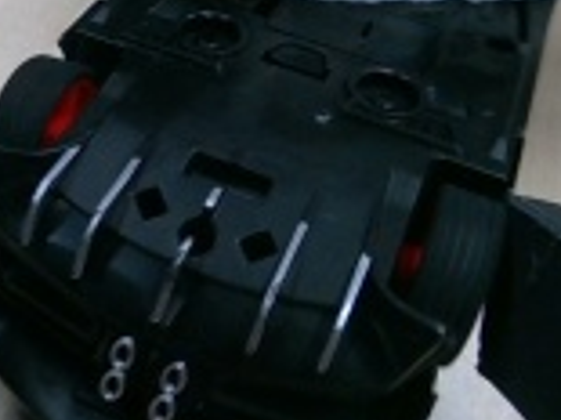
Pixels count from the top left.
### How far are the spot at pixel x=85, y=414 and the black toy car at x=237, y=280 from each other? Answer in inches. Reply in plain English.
The 3D distance between the spot at pixel x=85, y=414 and the black toy car at x=237, y=280 comes to 1.0 in.

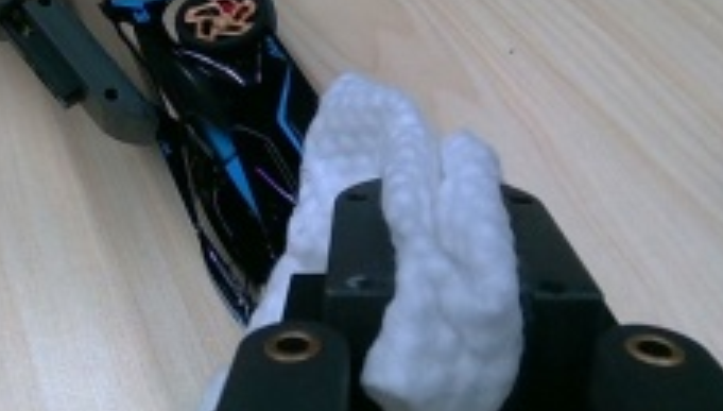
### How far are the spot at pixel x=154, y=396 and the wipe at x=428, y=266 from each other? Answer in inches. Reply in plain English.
The 3D distance between the spot at pixel x=154, y=396 and the wipe at x=428, y=266 comes to 4.8 in.

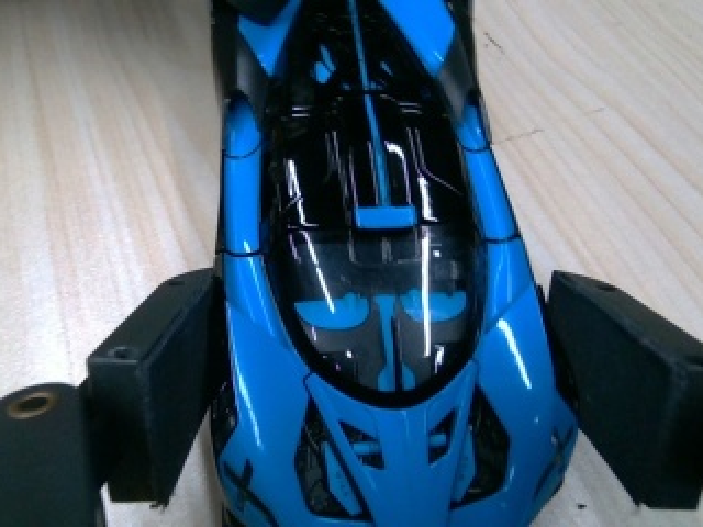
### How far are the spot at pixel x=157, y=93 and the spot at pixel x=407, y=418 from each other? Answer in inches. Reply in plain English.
The 3D distance between the spot at pixel x=157, y=93 and the spot at pixel x=407, y=418 comes to 5.2 in.

